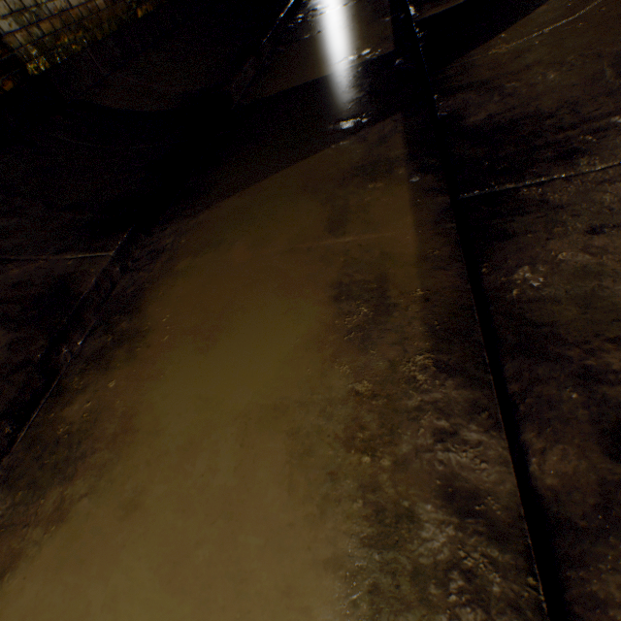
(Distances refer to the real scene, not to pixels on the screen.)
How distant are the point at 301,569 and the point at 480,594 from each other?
1.21 ft

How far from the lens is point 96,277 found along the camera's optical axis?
1.53 meters

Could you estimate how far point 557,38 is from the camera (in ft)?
5.06

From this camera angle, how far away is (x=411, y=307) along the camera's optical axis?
3.45 ft

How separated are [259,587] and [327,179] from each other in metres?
1.69

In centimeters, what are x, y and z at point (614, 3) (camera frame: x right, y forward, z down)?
(143, 146, -144)

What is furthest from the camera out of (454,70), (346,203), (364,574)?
(454,70)

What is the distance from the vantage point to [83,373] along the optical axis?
51.5 inches

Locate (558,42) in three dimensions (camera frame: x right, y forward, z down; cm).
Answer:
(121, 152, -131)

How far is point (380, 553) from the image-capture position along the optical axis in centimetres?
69

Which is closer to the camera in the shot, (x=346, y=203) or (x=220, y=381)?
(x=220, y=381)

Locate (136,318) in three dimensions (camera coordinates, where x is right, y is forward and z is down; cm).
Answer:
(-80, 143, 4)

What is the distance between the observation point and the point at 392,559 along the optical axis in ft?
2.21

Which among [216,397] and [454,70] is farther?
[454,70]

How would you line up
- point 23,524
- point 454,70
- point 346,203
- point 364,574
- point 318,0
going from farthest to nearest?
point 318,0
point 454,70
point 346,203
point 23,524
point 364,574

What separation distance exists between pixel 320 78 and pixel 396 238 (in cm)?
234

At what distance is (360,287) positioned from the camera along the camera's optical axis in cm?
117

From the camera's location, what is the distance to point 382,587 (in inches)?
25.7

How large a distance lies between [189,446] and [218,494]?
7.3 inches

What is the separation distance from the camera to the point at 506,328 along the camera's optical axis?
0.78 meters

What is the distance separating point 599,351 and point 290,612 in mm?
880

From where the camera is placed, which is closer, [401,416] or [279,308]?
[401,416]

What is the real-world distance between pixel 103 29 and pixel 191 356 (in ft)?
14.0
